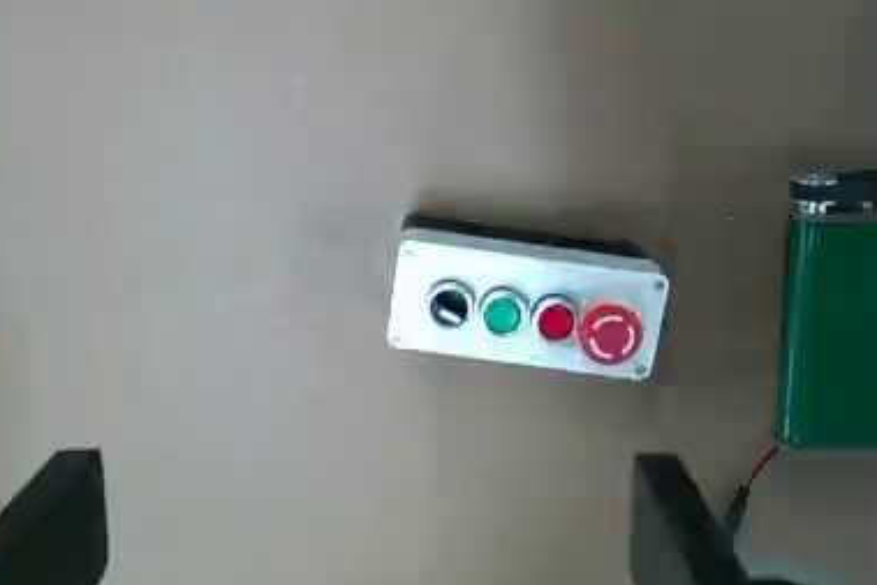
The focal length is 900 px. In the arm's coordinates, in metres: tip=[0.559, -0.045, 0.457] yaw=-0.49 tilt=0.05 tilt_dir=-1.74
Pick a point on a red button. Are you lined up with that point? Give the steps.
Red button: pixel (612, 331)
Where the gripper would land: (410, 131)
Offset right in the picture ≈ 0.122 m
Offset up in the picture ≈ -0.112 m
Picture right, in the arm's axes = (cos(yaw), sin(yaw)) = (cos(-0.49), sin(-0.49)) = (0.882, -0.471)
Picture up, in the arm's axes = (-sin(yaw), cos(yaw)) = (0.471, 0.882)
Move = offset right · picture right + offset up · picture up = 0.122 · (0.882, -0.471) + (-0.112) · (0.471, 0.882) = (0.055, -0.156) m
Goal = tip + move = (0.559, -0.045) + (0.055, -0.156) = (0.614, -0.201) m
Distance to move = √(0.055² + (-0.156)²) = 0.165 m
Lined up (within 0.02 m)? 0.165 ≥ 0.02, so no
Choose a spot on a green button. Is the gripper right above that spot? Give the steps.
Green button: pixel (503, 313)
Where the gripper would land: (410, 131)
Offset right in the picture ≈ 0.057 m
Offset up in the picture ≈ -0.103 m
Picture right, in the arm's axes = (cos(yaw), sin(yaw)) = (cos(-0.49), sin(-0.49)) = (0.882, -0.471)
Picture up, in the arm's axes = (-sin(yaw), cos(yaw)) = (0.471, 0.882)
Move = offset right · picture right + offset up · picture up = 0.057 · (0.882, -0.471) + (-0.103) · (0.471, 0.882) = (0.002, -0.118) m
Goal = tip + move = (0.559, -0.045) + (0.002, -0.118) = (0.561, -0.163) m
Distance to move = √(0.002² + (-0.118)²) = 0.118 m
Lined up (within 0.02 m)? 0.118 ≥ 0.02, so no
